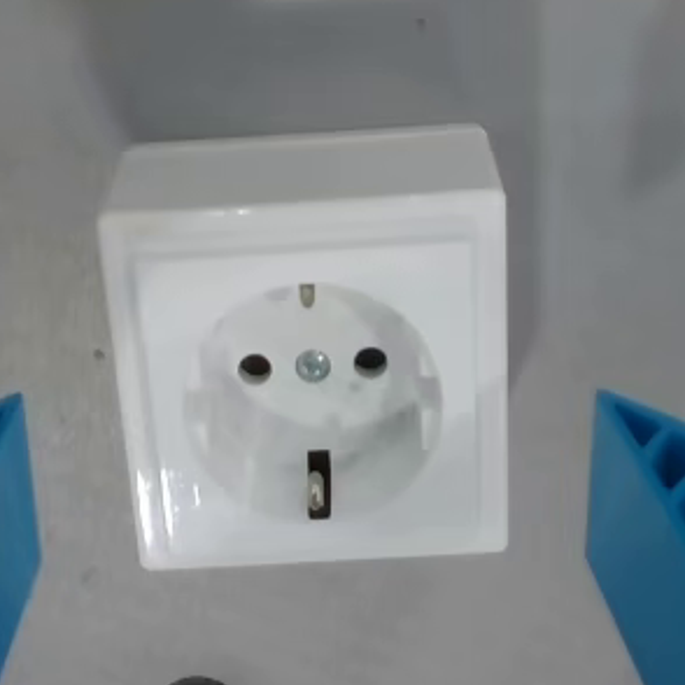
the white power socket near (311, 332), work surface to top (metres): 0.052
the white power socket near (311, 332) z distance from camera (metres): 0.226
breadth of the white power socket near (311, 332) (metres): 0.060
